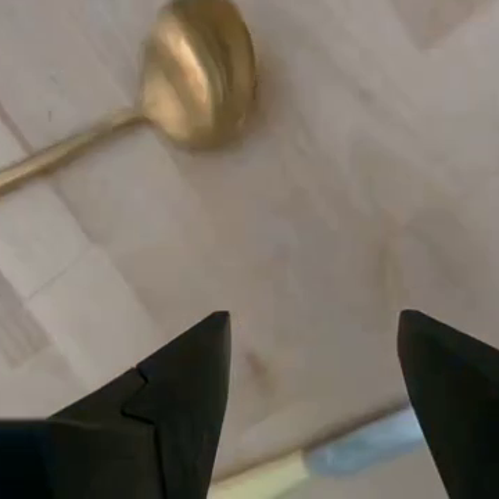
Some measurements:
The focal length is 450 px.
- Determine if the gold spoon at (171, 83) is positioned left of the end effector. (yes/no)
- Yes
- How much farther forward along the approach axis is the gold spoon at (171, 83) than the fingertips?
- 0.072 m
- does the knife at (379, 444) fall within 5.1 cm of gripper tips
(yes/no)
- No
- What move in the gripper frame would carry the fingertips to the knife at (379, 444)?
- Right by 0.032 m, down by 0.078 m, forward by 0.044 m
